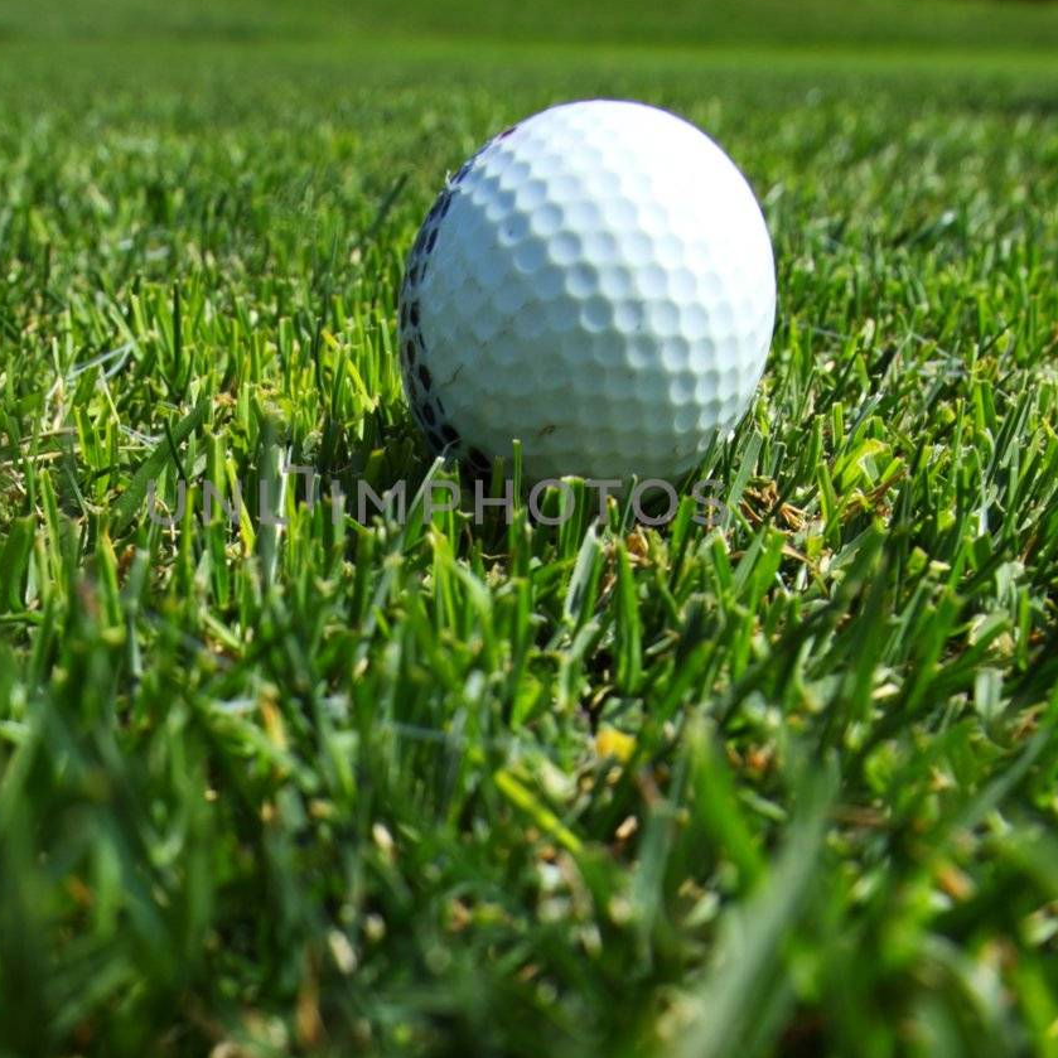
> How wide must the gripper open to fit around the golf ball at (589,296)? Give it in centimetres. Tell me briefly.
A grasp on the golf ball at (589,296) requires a jaw opening of about 4.3 cm.
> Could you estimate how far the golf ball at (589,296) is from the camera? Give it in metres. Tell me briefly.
The golf ball at (589,296) sits 0.219 m from the camera.
